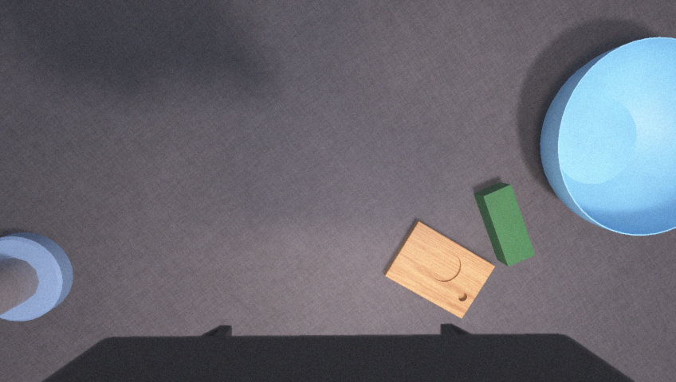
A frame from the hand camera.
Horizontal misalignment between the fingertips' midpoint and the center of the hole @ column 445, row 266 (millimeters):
158
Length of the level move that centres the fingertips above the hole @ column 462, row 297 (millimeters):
195
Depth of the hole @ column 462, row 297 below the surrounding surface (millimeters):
8
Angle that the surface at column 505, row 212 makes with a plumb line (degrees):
90
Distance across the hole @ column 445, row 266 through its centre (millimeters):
36
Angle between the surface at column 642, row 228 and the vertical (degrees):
7
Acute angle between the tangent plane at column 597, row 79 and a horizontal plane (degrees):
39
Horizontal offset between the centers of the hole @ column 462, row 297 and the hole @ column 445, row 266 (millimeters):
43
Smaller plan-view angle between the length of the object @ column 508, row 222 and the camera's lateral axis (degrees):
68
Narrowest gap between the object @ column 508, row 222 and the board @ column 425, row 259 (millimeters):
8
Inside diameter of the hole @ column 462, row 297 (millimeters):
10
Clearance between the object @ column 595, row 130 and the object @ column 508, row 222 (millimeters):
34
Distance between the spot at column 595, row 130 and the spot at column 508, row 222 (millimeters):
150
